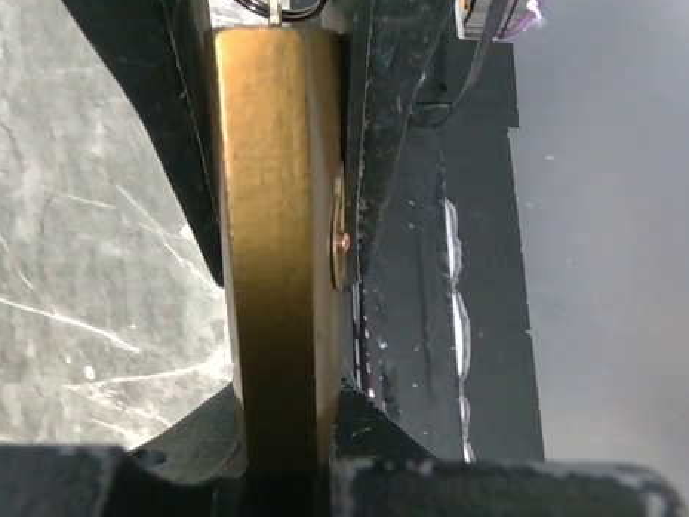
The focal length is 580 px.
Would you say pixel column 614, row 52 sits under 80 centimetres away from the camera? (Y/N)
Y

